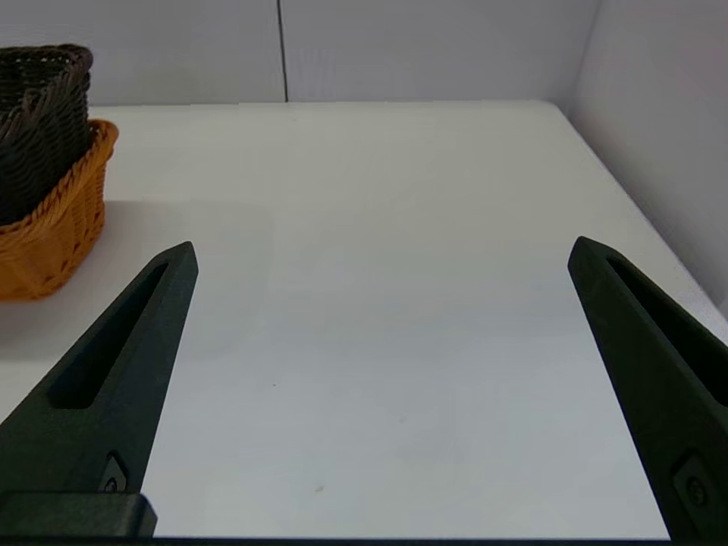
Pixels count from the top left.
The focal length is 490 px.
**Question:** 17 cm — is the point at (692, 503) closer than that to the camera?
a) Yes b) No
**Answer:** a) Yes

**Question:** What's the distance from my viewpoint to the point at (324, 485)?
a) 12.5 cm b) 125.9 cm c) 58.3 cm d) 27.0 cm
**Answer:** d) 27.0 cm

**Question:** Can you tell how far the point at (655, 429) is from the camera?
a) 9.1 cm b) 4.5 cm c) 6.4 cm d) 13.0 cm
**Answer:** a) 9.1 cm

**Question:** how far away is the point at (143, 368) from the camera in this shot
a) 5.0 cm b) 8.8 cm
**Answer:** b) 8.8 cm

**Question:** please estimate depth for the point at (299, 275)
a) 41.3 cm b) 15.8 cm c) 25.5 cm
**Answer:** a) 41.3 cm

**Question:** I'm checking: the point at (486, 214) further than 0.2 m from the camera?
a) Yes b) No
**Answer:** a) Yes

